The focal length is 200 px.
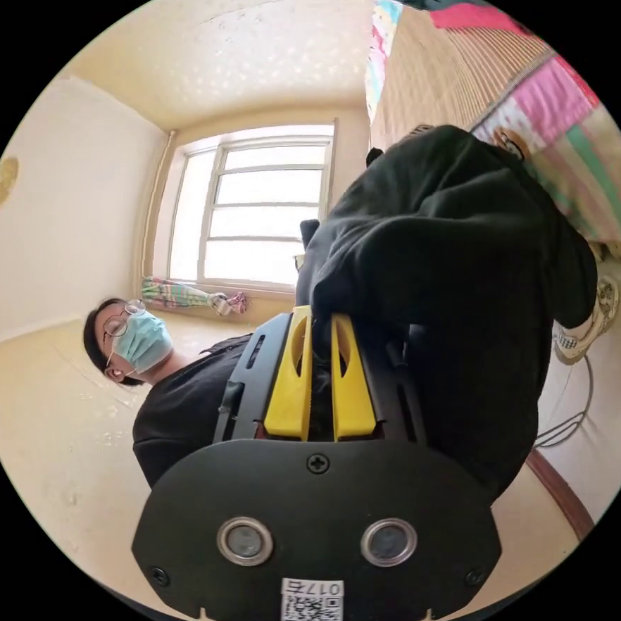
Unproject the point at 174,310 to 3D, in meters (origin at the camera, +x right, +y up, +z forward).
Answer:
(-1.694, -0.002, 2.131)

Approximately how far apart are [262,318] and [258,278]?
0.492 metres

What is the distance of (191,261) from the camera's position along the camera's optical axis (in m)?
2.351

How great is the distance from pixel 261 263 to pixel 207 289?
28.02 inches

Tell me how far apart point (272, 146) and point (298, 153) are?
37.8 cm

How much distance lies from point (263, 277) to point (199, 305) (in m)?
0.799

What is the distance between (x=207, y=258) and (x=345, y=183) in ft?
6.080

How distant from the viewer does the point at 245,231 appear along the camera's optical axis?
2153 millimetres

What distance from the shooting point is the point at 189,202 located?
2231 mm

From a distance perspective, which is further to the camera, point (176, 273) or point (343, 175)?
point (176, 273)

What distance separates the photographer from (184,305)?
6.678 ft

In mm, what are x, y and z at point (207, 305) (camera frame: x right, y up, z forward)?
(-1105, 58, 1948)

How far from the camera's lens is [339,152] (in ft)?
5.334

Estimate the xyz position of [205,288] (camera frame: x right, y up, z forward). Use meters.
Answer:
(-1.236, 0.262, 2.136)

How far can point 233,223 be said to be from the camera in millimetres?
2165

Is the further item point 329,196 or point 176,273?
point 176,273

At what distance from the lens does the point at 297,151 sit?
75.88 inches

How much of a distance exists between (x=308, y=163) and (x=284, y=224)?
2.667 feet

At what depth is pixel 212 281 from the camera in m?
2.266

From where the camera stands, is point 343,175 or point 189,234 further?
point 189,234

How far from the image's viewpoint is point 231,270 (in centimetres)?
224.3
